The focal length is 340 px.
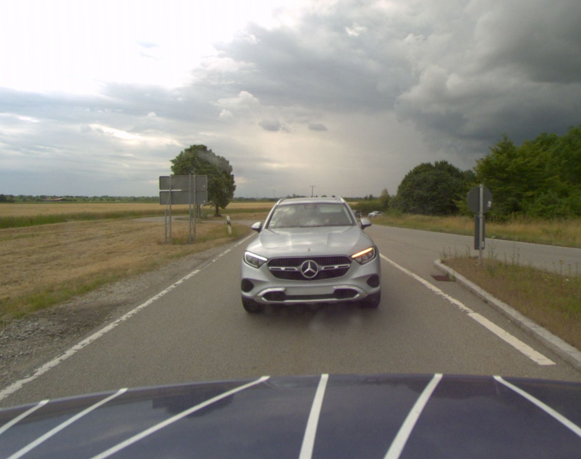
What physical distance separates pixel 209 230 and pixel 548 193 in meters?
22.6

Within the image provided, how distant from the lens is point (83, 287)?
25.6 ft

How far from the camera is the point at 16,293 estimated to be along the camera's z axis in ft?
25.7

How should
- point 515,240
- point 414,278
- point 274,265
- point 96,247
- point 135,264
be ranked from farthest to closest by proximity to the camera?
point 96,247
point 515,240
point 135,264
point 414,278
point 274,265

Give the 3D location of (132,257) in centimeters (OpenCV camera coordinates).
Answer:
(-533, 91, 1227)

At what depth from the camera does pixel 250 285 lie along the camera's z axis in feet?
13.7

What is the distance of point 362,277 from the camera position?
4233 mm

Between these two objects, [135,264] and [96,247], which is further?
[96,247]

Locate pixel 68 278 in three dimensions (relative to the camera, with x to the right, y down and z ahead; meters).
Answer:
(-5.46, 1.18, 9.14)

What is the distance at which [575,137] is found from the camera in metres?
24.5

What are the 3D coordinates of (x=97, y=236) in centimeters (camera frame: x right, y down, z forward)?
(-1018, 31, 1934)

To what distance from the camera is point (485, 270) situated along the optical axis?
6613 millimetres

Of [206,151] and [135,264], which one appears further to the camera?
[206,151]

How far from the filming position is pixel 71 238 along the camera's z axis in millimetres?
18091

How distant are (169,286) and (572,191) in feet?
83.5

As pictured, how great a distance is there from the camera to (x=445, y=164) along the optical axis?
46.7m

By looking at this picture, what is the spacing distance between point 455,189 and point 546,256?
33079mm

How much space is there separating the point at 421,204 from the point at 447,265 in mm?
34657

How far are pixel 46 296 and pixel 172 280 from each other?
2244mm

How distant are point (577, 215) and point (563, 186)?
2.38 metres

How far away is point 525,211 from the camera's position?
21.5 meters

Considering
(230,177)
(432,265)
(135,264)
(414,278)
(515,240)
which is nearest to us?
(414,278)
